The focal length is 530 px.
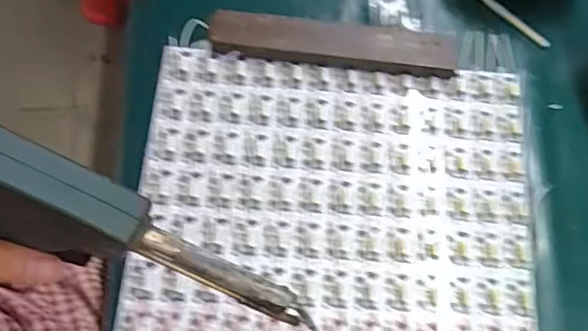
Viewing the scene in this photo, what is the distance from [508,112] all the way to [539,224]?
98 mm

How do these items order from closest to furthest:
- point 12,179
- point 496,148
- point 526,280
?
point 12,179 → point 526,280 → point 496,148

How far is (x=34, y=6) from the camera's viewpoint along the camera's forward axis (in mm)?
1494

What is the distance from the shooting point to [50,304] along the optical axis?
47.0 cm

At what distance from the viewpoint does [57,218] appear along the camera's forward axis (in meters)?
0.253

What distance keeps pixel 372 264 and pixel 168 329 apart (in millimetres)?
149

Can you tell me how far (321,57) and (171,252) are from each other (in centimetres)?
23.0

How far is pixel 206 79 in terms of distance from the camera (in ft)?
1.479

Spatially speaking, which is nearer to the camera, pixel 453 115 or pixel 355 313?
pixel 355 313

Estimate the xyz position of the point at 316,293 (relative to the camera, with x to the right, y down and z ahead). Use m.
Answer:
(0.016, 0.092, 0.373)

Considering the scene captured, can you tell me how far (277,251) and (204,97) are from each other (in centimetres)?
14.3

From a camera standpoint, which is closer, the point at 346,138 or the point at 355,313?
the point at 355,313

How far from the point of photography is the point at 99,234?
0.833 ft

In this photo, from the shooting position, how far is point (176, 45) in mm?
473

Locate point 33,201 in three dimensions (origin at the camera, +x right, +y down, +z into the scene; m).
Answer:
(-0.112, 0.016, 0.248)

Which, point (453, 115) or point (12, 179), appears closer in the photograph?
point (12, 179)

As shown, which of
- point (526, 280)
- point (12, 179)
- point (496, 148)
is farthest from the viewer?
point (496, 148)

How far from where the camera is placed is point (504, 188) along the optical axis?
15.50 inches

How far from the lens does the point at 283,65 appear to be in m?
0.449

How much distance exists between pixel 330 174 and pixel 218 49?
0.469 feet

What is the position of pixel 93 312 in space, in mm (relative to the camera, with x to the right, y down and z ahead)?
(-172, 128, 478)

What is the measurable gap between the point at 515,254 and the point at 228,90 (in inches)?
10.26

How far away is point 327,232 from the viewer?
0.391 meters
